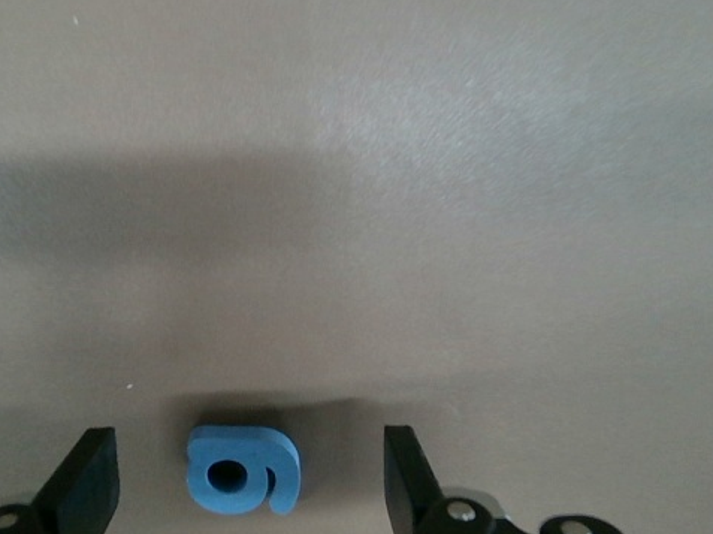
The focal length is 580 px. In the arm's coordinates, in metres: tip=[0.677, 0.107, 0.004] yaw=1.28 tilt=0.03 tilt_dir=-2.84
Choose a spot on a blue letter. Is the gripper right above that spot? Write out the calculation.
Blue letter: at (241, 470)
Going straight down, the gripper lands at: (249, 447)
Error right in the picture ≈ -0.002 m
Error up in the picture ≈ -0.008 m
Picture right, in the arm's axes = (cos(yaw), sin(yaw)) = (cos(1.28), sin(1.28)) = (0.287, 0.958)
Picture up, in the arm's axes = (-sin(yaw), cos(yaw)) = (-0.958, 0.287)
Move = error right * picture right + error up * picture up = -0.002 * (0.287, 0.958) + (-0.008) * (-0.958, 0.287) = (0.007, -0.004) m
Goal = tip + move = (0.677, 0.107) + (0.007, -0.004) = (0.684, 0.103) m
Length of the move = sqrt(0.007^2 + (-0.004)^2) = 0.008 m
Lined up (within 0.02 m)? 0.008 < 0.02, so yes
